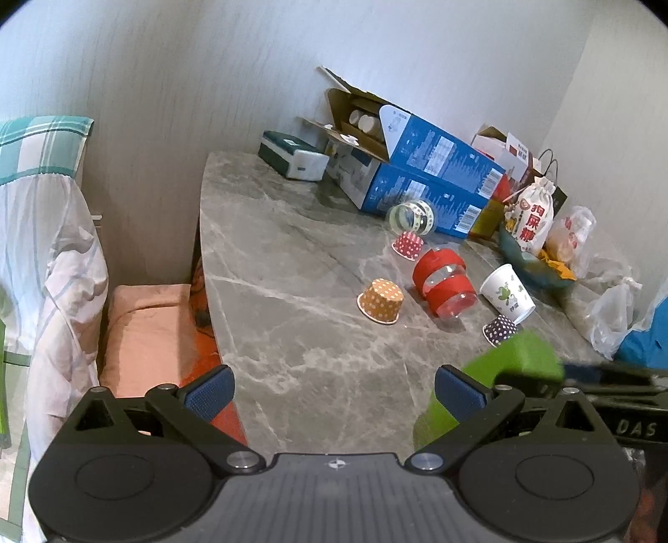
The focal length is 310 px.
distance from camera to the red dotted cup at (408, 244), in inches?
18.5
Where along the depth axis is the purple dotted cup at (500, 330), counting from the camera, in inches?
14.4
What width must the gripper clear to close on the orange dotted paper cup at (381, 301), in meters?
0.043
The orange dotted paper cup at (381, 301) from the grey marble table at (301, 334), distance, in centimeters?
9.3
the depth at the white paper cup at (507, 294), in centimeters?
42.5
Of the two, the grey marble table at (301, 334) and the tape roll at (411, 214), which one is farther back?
tape roll
